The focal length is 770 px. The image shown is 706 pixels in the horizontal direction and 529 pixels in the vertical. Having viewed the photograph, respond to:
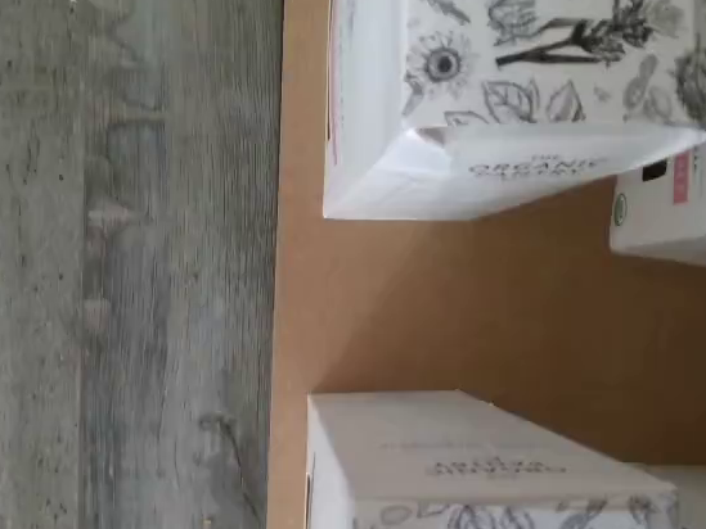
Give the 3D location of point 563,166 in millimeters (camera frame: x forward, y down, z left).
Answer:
(170, -21, -46)

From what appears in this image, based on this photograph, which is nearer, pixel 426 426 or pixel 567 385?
pixel 426 426

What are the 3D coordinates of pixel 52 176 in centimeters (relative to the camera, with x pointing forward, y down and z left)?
(38.2, -4.3, 14.8)

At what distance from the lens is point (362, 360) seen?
32.9cm

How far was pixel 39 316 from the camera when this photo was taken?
1.243ft

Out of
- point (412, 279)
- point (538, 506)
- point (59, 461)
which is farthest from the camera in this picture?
point (59, 461)

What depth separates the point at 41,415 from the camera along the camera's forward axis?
1.239 feet

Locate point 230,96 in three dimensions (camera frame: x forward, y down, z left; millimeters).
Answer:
(396, -85, 62)

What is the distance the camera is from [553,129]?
0.148 m

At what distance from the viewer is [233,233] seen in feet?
1.293

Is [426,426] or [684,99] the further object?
[426,426]

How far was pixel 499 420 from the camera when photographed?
0.235 m

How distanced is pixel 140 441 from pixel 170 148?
147 millimetres

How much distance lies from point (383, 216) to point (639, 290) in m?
0.119

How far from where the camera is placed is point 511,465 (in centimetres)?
17.0

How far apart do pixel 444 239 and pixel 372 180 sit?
131mm

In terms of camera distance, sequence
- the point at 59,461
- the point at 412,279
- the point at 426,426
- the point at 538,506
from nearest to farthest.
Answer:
the point at 538,506 < the point at 426,426 < the point at 412,279 < the point at 59,461

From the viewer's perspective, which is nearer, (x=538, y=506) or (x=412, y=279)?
(x=538, y=506)

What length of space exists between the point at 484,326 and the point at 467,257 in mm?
31

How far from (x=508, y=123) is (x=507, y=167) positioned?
0.022m

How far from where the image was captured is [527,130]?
5.84 inches

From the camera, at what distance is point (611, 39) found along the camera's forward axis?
148mm
